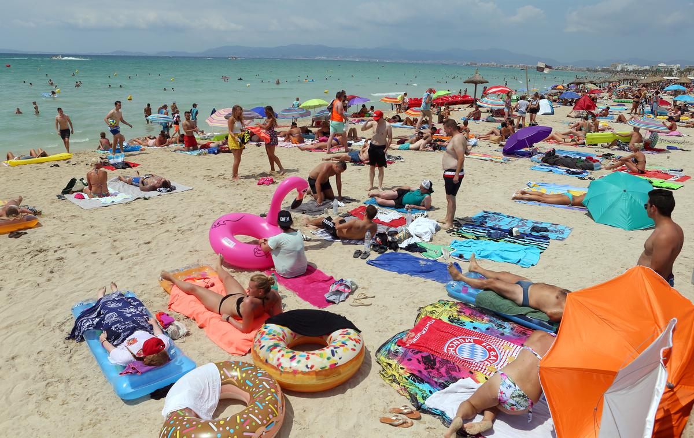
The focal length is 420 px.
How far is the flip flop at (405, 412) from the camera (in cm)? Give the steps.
Edge pixels: (390, 408), (421, 417)
Actual span: about 26.3 cm
Span in the image = sqrt((421 - 390)^2 + (417 - 408)^2) = 32 px
Depth = focal length * actual span / span in the image = 420 * 26.3 / 32 = 345.2 cm
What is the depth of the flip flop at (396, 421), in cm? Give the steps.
Edge pixels: (379, 418), (413, 422)
Actual span: about 27.5 cm
Span in the image = sqrt((413 - 379)^2 + (422 - 418)^2) = 34 px
Depth = focal length * actual span / span in the image = 420 * 27.5 / 34 = 339.7 cm
